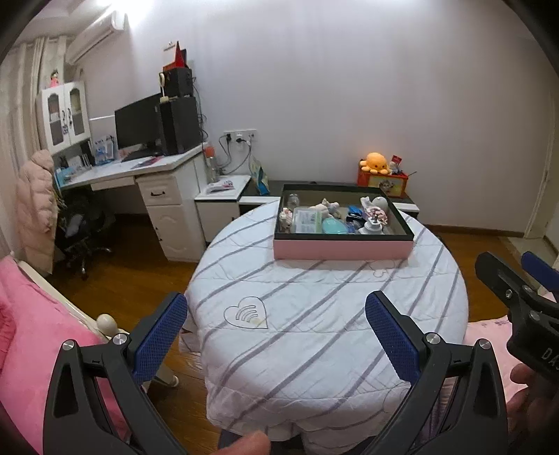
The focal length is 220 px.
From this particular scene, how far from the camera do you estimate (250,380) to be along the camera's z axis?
22.5 cm

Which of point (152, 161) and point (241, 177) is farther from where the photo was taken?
point (241, 177)

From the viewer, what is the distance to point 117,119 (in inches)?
48.47

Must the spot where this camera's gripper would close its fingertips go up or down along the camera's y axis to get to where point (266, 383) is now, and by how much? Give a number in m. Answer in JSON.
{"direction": "down", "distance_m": 0.154}

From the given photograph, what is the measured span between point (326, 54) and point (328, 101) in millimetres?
342

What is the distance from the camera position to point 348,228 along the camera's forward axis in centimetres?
45.1

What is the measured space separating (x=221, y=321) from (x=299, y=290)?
5.24 inches

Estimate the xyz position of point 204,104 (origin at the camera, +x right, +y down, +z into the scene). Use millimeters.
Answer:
(-501, -901, 1303)

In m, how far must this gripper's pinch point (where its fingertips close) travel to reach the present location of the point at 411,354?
0.090

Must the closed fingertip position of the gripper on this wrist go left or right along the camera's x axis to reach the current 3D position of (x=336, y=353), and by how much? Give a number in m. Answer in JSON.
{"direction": "right", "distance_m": 0.082}

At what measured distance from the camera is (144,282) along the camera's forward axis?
1.279 m

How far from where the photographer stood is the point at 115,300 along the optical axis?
1.129m

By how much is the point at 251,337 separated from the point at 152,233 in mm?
1863

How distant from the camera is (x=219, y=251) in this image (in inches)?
17.01

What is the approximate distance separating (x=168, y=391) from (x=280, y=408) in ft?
2.883

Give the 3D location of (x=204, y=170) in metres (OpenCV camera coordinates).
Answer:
(-0.489, -0.420, 1.416)

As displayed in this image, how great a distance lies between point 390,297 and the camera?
31.0cm

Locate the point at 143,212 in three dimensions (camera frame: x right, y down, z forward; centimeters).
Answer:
(-136.4, -18.6, 195.4)

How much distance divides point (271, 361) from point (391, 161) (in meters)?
1.540

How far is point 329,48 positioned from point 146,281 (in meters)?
1.997

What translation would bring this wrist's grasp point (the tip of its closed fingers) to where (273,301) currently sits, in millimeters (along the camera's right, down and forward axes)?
(-1, 76, 195)

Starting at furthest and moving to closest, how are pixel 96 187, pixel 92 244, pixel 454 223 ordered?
pixel 454 223, pixel 92 244, pixel 96 187

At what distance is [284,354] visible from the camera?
0.249m

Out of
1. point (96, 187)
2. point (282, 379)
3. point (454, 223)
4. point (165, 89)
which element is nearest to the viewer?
point (282, 379)

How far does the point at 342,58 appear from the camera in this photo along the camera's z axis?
1.014 meters

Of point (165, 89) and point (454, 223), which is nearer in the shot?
point (165, 89)

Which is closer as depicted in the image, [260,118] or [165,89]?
[165,89]
